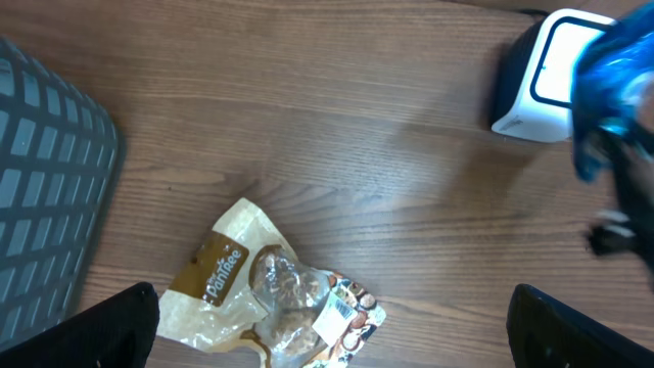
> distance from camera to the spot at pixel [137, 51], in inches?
15.7 inches
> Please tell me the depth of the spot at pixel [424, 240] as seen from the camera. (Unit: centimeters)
40.1 centimeters
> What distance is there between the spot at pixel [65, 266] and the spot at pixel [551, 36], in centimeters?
53.1 centimeters
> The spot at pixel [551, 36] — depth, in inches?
13.1 inches
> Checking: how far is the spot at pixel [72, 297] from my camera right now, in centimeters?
35.2 centimeters
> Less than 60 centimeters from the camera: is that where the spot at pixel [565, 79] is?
yes
